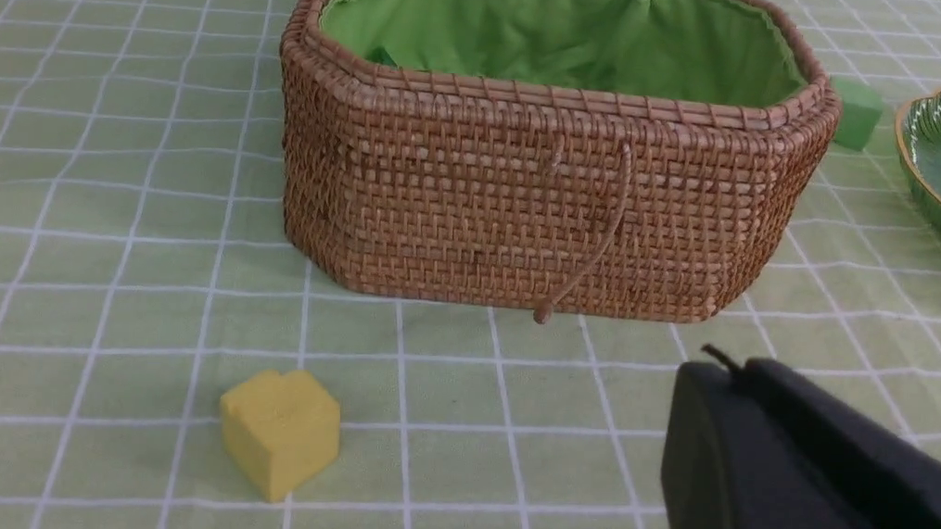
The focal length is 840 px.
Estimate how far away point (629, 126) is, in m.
0.364
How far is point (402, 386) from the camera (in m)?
0.386
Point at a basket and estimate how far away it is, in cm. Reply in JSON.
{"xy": [547, 219], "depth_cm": 39.4}
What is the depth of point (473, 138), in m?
0.369
